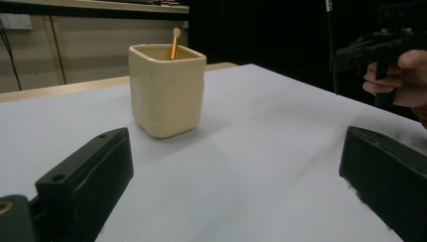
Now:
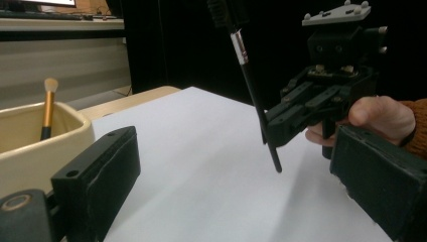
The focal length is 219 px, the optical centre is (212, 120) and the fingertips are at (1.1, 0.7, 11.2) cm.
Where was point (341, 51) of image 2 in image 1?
[402, 15]
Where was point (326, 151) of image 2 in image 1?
[380, 99]
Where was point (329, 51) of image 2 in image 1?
[393, 17]
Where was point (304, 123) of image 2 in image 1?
[361, 59]
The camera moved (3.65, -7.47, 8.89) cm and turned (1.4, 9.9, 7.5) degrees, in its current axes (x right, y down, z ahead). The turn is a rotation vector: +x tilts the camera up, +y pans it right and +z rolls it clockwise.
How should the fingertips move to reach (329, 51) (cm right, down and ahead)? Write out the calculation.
Match in image 1: (393, 17)
Lens distortion: small
With the camera's turn undone = (393, 17) rotated by (-1.4, -9.9, -7.5) degrees = (323, 16)
Parallax in y = 16 - 51 = -35 px
Pixels from centre = 16 - 120 = -104 px
Depth = (focal length * move down - pixels from centre * move ahead) / parallax = (219 * (-7.47) - (-104) * 8.89) / (-35) = (-1635.93 - (-924.56)) / (-35) = -711.37 / (-35) = 20.3 cm
Right of the camera = (x - centre x) * depth / focal length = (329 - 212) * 20.3 / 219 = 10.8 cm
Down from the camera = (y - centre y) * depth / focal length = (51 - 120) * 20.3 / 219 = -6.4 cm
From the fingertips = (right, down, depth) - fingertips = (10.8, -6.4, 20.3) - (1.1, 0.7, 11.2) = (9.7, -7.1, 9.1) cm
Would the fingertips close on that exact spot? no
